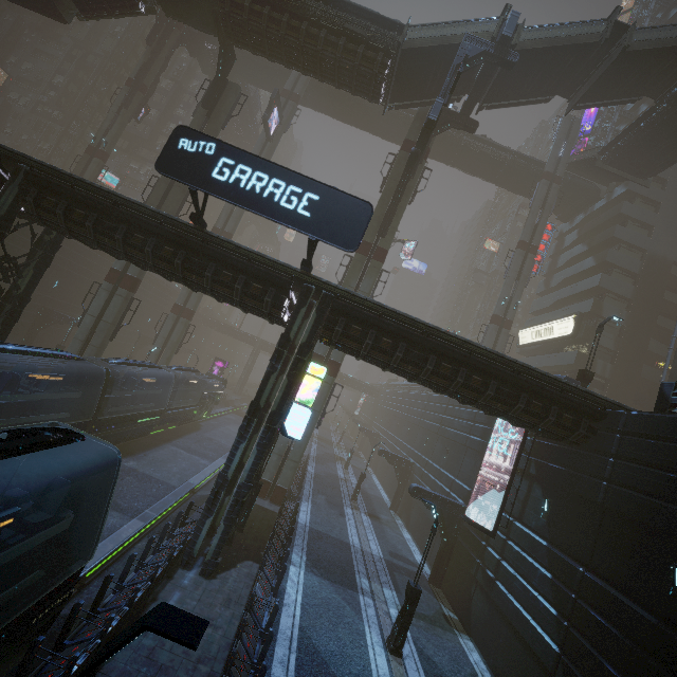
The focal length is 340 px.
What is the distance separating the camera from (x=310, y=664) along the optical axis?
35.7 ft

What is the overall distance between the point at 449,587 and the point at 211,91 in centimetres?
3707

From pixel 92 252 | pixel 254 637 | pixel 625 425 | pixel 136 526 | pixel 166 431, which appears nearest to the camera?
pixel 254 637

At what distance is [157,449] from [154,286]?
31.7 m

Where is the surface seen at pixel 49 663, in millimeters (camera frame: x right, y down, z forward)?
(-6584, 7402, 7703)

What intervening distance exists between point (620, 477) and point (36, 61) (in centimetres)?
9390

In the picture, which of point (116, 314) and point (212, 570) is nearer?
point (212, 570)

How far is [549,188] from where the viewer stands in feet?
124

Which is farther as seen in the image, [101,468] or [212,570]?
[212,570]

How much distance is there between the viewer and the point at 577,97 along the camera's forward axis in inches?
1000

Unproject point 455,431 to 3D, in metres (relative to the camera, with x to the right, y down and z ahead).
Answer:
(9.31, 7.37, 26.95)

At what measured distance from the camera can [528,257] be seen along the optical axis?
121 ft

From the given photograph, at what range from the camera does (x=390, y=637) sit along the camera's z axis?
13289 mm

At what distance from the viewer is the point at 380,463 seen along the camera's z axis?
45.9m

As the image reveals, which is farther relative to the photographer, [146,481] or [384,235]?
[384,235]

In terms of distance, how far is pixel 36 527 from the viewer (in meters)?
7.09

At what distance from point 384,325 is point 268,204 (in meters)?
6.31

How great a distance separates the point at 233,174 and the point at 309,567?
17.7m

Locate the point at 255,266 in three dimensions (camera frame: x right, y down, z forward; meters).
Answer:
(-3.40, -2.97, 13.85)

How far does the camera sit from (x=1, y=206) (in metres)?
14.4

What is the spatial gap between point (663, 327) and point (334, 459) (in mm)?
39667

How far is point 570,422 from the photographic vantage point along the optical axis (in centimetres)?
1381

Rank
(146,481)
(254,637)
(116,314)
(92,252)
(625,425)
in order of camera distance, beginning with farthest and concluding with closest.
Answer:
1. (92,252)
2. (116,314)
3. (146,481)
4. (625,425)
5. (254,637)
